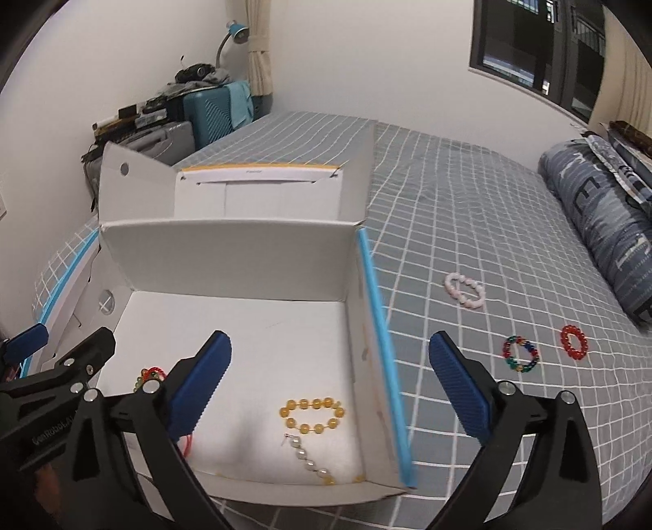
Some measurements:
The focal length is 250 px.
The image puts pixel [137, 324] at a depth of 254 mm.
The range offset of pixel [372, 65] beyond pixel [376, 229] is 403 mm.
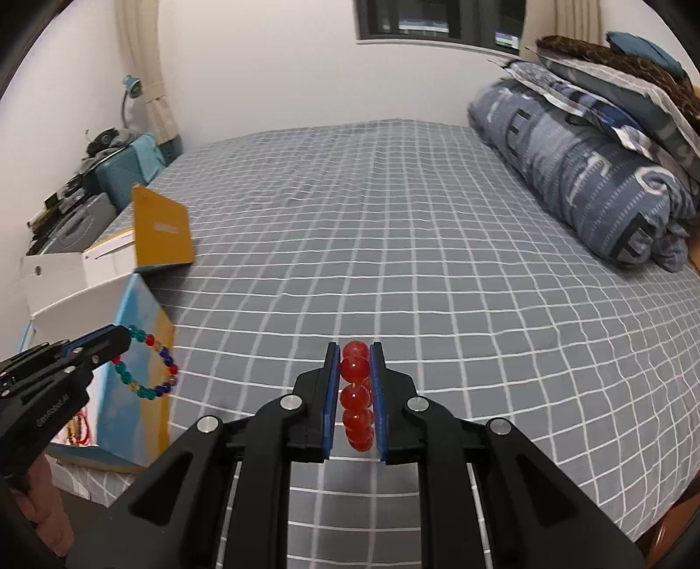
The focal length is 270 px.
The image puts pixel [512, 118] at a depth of 593 mm.
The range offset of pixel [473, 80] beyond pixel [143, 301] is 534 mm.
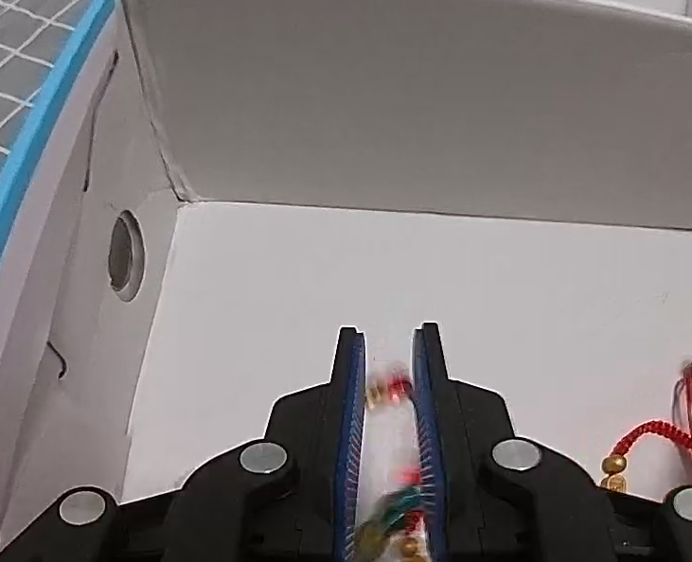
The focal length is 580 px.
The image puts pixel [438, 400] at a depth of 93 mm.
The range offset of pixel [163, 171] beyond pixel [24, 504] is 107 mm.
